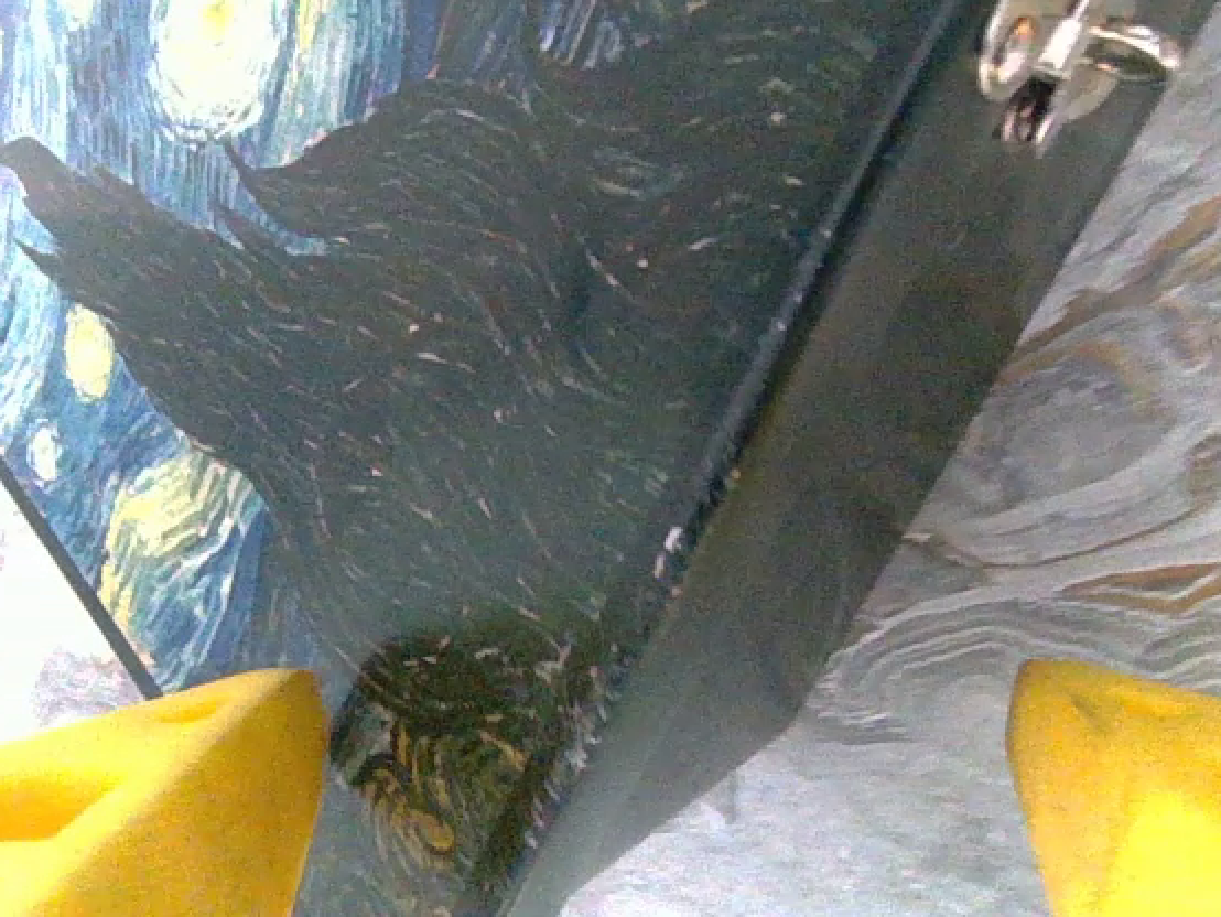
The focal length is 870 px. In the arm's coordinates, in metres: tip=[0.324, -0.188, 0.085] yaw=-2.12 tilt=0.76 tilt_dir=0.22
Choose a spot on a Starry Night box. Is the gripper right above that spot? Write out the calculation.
Starry Night box: pixel (490, 276)
Going straight down, the gripper lands at: (662, 714)
Offset right in the picture ≈ -0.005 m
Offset up in the picture ≈ 0.045 m
Picture right, in the arm's axes = (cos(yaw), sin(yaw)) = (cos(-2.12), sin(-2.12)) = (-0.522, -0.853)
Picture up, in the arm's axes = (-sin(yaw), cos(yaw)) = (0.853, -0.522)
Move = offset right · picture right + offset up · picture up = -0.005 · (-0.522, -0.853) + 0.045 · (0.853, -0.522) = (0.041, -0.019) m
Goal = tip + move = (0.324, -0.188) + (0.041, -0.019) = (0.365, -0.207) m
Distance to move = √(0.041² + (-0.019)²) = 0.045 m
Lined up (within 0.02 m)? 0.045 ≥ 0.02, so no
